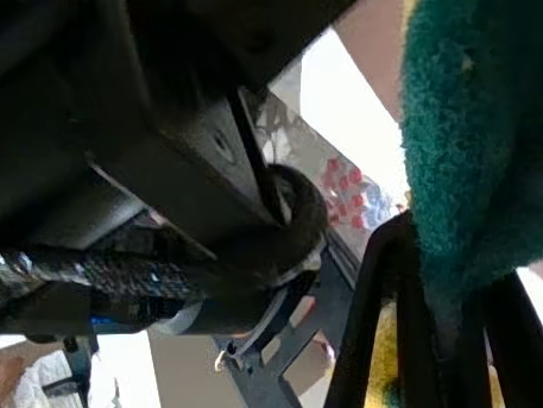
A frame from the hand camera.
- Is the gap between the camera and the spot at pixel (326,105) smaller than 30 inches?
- Yes.
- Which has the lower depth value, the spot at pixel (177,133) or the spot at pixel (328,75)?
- The spot at pixel (177,133).
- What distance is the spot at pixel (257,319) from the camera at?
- Approx. 22.5 inches.
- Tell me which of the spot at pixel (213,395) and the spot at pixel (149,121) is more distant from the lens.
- The spot at pixel (213,395).
